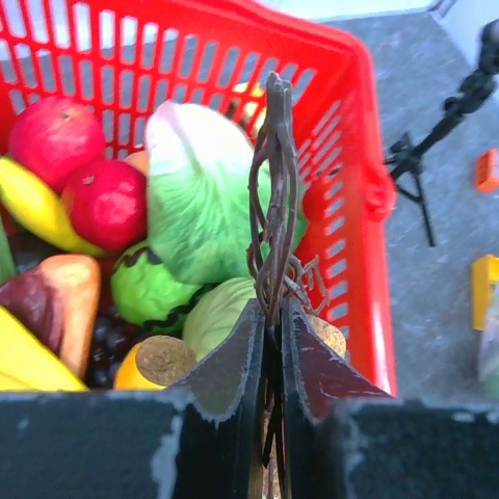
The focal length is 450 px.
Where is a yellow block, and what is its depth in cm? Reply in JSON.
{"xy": [488, 265], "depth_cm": 60.4}
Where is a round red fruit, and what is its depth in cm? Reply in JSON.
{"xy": [56, 134], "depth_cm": 35.3}
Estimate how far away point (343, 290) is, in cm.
30.1
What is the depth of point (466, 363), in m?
0.562
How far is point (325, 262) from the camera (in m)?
0.327
